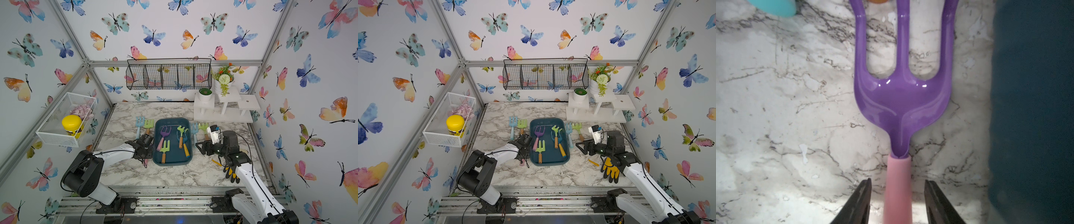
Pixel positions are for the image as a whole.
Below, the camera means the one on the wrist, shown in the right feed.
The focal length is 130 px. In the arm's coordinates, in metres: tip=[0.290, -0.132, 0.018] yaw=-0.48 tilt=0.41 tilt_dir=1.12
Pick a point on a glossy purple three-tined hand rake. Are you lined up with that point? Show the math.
Glossy purple three-tined hand rake: pixel (902, 97)
Going straight down, the gripper lands at: (896, 185)
Offset right in the image ≈ 0.004 m
Offset up in the image ≈ 0.062 m
Image right, in the arm's axes = (cos(yaw), sin(yaw)) = (cos(-0.48), sin(-0.48)) = (0.887, -0.462)
Image up, in the arm's axes = (-sin(yaw), cos(yaw)) = (0.462, 0.887)
Move = offset right × image right + offset up × image up = 0.004 × (0.887, -0.462) + 0.062 × (0.462, 0.887) = (0.032, 0.053) m
New position = tip + move = (0.290, -0.132) + (0.032, 0.053) = (0.322, -0.079) m
Distance to move = √(0.032² + 0.053²) = 0.062 m
Lined up (within 0.02 m)? 0.062 ≥ 0.02, so no
